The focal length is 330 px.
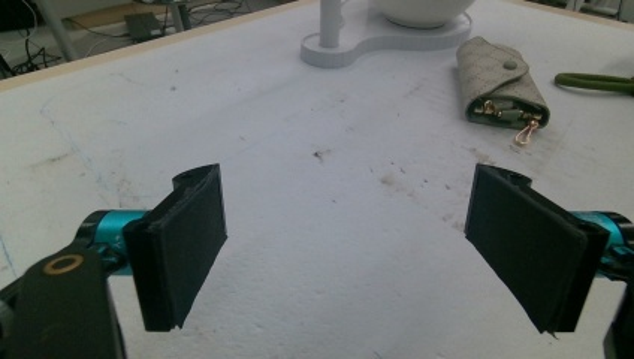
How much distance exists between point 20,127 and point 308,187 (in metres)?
0.23

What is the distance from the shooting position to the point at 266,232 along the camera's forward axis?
0.18 meters

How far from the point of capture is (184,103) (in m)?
0.27

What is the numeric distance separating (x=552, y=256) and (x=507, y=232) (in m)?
0.02

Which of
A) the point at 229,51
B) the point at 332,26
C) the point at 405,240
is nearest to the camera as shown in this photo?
the point at 405,240

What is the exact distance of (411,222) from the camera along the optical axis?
0.617ft

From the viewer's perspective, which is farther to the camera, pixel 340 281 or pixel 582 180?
pixel 582 180

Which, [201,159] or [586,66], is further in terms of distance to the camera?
[586,66]

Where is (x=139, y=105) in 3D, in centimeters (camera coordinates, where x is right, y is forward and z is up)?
(-14.8, 27.0, 6.2)

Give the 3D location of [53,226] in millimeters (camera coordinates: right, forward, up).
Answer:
(-146, 177, -26)

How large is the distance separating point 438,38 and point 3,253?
405 mm

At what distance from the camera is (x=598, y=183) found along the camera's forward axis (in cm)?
21.7

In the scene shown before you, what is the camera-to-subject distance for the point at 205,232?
0.09m

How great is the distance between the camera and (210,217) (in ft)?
0.30

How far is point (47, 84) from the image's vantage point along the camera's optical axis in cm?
29.1

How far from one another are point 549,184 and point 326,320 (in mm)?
176

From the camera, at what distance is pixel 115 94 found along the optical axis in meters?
0.28
